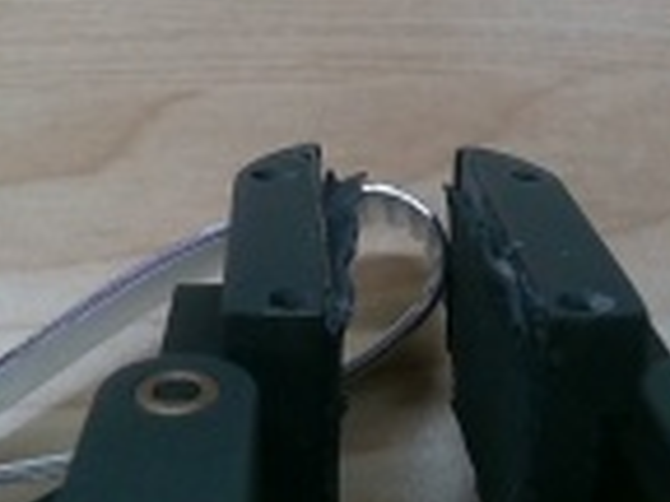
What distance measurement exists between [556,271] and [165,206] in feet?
0.235

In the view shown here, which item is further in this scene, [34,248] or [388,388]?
[34,248]

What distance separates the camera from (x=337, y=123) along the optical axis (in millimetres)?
140

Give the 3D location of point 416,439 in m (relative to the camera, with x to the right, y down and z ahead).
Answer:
(0.009, 0.021, 0.117)

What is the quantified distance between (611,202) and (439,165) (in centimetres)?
2.2

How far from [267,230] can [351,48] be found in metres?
0.066

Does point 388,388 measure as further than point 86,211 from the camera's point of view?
No

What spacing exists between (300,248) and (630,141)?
0.064 metres

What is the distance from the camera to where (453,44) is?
0.143m

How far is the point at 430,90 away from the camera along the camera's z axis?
0.140 meters

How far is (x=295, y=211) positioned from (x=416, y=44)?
63 millimetres

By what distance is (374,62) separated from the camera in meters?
0.143

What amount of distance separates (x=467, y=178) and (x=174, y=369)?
0.037m

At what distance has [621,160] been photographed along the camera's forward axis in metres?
0.130

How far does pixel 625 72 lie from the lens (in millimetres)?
136

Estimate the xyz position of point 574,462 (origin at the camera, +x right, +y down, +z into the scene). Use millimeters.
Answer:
(18, 16, 77)

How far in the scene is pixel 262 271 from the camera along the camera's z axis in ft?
0.262

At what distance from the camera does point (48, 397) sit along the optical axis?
11.2 centimetres

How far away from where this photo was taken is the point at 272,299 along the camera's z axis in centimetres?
7.7

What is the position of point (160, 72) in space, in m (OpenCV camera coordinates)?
(-0.026, -0.027, 0.149)
